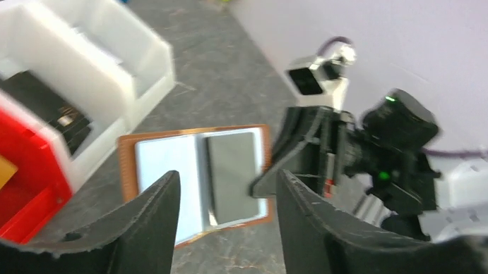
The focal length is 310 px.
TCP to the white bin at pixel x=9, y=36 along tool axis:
21.6 cm.
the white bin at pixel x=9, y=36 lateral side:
Left.
